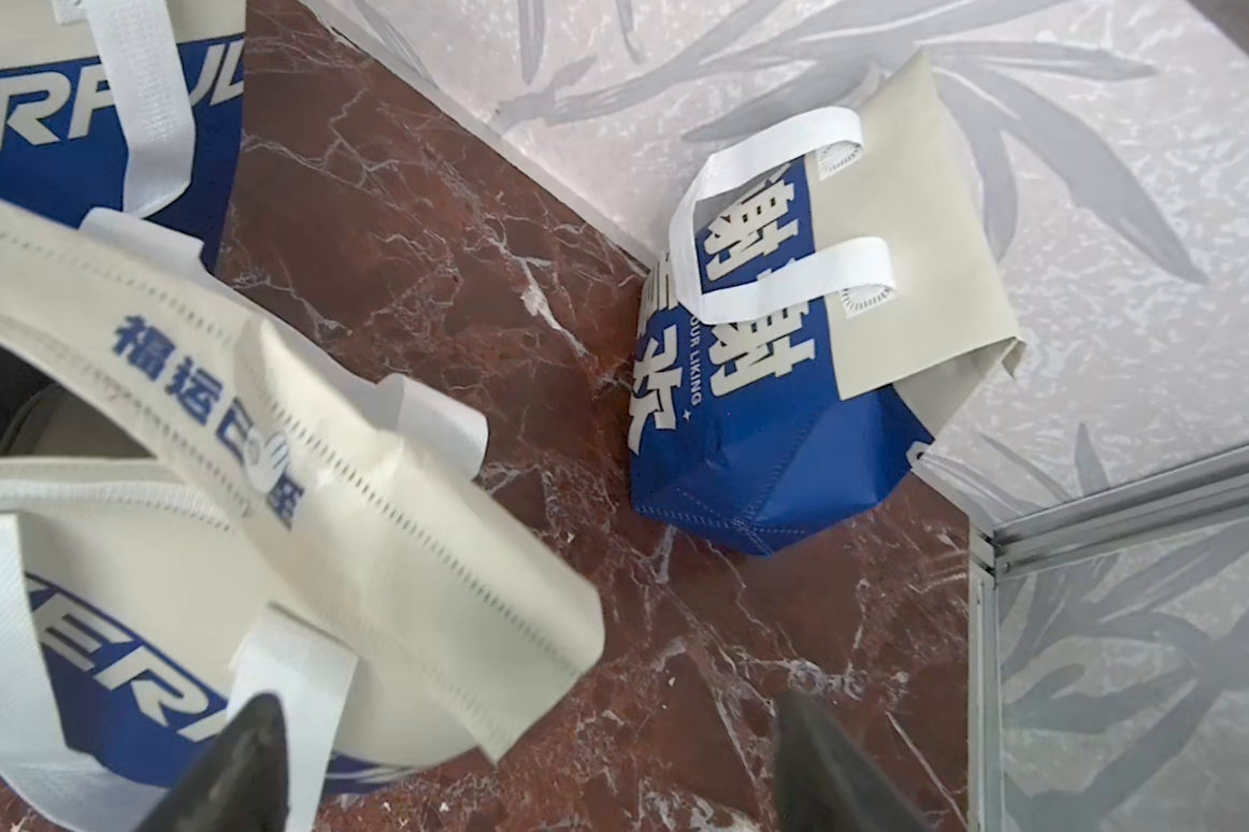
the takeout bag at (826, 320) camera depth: 38cm
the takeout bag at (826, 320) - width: 22cm
